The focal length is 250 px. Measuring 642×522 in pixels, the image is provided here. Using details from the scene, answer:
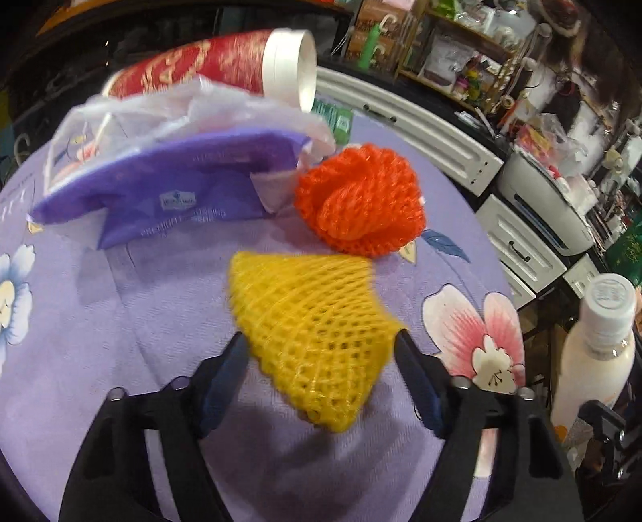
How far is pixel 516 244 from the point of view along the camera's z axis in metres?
0.636

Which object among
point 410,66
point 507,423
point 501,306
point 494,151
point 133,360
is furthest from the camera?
point 410,66

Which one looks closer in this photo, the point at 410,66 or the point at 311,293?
the point at 311,293

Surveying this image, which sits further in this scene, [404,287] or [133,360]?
[404,287]

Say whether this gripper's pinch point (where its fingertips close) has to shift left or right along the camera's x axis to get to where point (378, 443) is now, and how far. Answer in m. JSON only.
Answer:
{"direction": "right", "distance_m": 0.030}

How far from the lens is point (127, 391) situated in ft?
0.286

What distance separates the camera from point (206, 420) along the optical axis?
0.062 m

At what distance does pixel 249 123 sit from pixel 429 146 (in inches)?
28.09

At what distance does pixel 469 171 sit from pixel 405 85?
35.6 cm

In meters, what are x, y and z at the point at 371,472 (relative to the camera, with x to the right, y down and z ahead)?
(0.026, 0.107, 0.096)

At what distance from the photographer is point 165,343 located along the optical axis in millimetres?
109

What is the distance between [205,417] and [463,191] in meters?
0.849

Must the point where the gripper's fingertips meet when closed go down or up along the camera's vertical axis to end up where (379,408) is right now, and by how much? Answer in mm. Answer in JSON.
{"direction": "down", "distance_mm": 42}

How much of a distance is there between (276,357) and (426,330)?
0.338 ft

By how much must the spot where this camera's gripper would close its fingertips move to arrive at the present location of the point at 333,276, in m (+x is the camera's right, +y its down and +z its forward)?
(0.007, -0.031, 0.008)

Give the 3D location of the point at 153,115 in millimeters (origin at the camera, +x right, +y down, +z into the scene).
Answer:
(-72, -66, 70)

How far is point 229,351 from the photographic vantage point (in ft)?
0.296

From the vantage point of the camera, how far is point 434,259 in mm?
195

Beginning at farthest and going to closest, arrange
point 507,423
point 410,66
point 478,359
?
point 410,66 → point 478,359 → point 507,423

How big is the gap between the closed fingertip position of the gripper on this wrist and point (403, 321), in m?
0.059

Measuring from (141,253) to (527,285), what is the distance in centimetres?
105.6

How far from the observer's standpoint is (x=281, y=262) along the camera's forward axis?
0.136m

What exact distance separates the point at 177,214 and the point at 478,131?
755mm

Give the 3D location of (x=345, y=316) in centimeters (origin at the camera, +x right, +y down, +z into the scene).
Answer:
(1.2, 2.4, 12.3)

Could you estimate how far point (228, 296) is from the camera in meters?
0.135

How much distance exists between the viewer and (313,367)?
10.6cm

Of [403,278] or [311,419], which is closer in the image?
[311,419]
